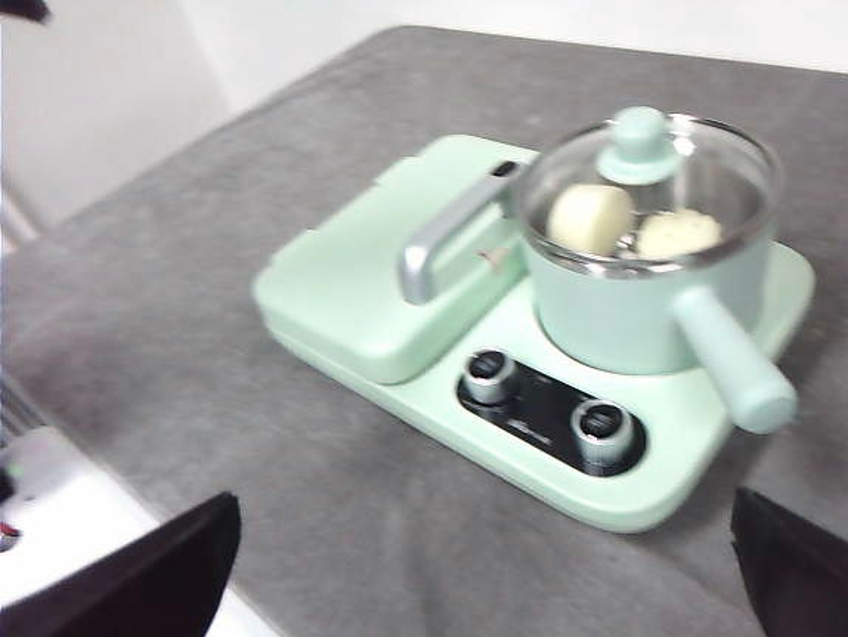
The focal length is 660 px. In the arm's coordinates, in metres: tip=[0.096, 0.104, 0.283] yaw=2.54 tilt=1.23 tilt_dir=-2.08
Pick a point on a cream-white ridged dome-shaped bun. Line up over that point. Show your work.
Cream-white ridged dome-shaped bun: pixel (593, 215)
Where the gripper would land: below the image
Error right in the image ≈ 0.040 m
Error up in the image ≈ 0.307 m
Image right, in the arm's axes = (cos(yaw), sin(yaw)) = (cos(2.54), sin(2.54)) = (-0.824, 0.566)
Image up, in the arm's axes = (-sin(yaw), cos(yaw)) = (-0.566, -0.824)
Move = error right × image right + error up × image up = 0.040 × (-0.824, 0.566) + 0.307 × (-0.566, -0.824) = (-0.207, -0.230) m
Goal = tip + move = (0.096, 0.104) + (-0.207, -0.230) = (-0.111, -0.126) m
Length of the move = √((-0.207)² + (-0.230)²) = 0.309 m
Lined up before the move (within 0.02 m)? 0.309 ≥ 0.02, so no
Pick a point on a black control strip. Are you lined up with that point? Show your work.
Black control strip: pixel (537, 414)
Where the gripper would land: below the image
Error right in the image ≈ -0.014 m
Error up in the image ≈ 0.209 m
Image right, in the arm's axes = (cos(yaw), sin(yaw)) = (cos(2.54), sin(2.54)) = (-0.824, 0.566)
Image up, in the arm's axes = (-sin(yaw), cos(yaw)) = (-0.566, -0.824)
Move = error right × image right + error up × image up = -0.014 × (-0.824, 0.566) + 0.209 × (-0.566, -0.824) = (-0.107, -0.180) m
Goal = tip + move = (0.096, 0.104) + (-0.107, -0.180) = (-0.011, -0.076) m
Length of the move = √((-0.107)² + (-0.180)²) = 0.209 m
Lined up (within 0.02 m)? 0.209 ≥ 0.02, so no
